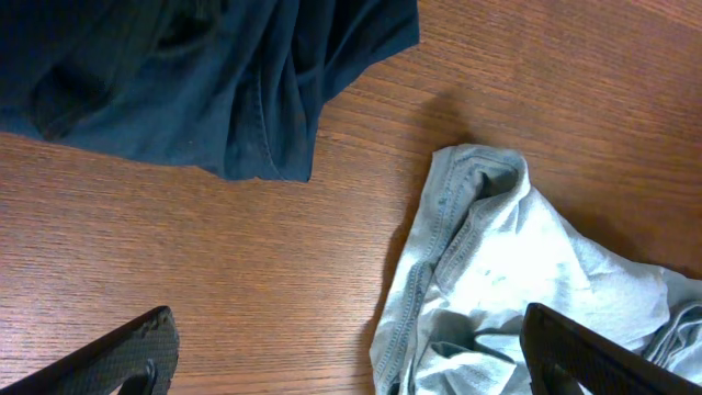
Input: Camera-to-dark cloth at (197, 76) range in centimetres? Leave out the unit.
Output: 12.2
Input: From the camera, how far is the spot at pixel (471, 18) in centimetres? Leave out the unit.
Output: 17.8
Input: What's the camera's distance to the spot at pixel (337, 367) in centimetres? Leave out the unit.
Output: 22.6
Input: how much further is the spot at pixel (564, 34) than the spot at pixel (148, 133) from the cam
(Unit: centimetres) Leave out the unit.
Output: 6.5
